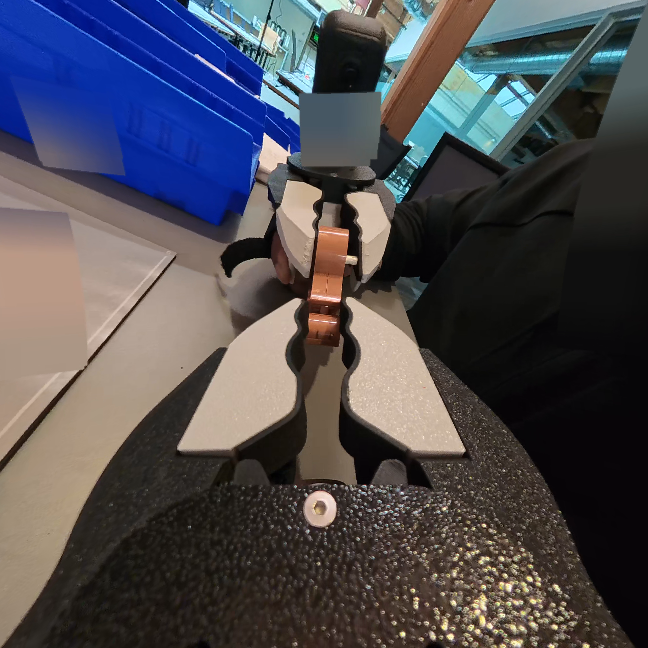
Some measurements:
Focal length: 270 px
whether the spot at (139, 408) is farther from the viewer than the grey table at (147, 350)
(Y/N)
N
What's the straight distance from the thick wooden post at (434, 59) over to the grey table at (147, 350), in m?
1.827
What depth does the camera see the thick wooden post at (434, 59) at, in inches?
51.3
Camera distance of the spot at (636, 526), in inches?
6.7
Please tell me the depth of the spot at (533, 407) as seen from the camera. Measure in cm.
22.9
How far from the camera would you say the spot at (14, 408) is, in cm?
11.7
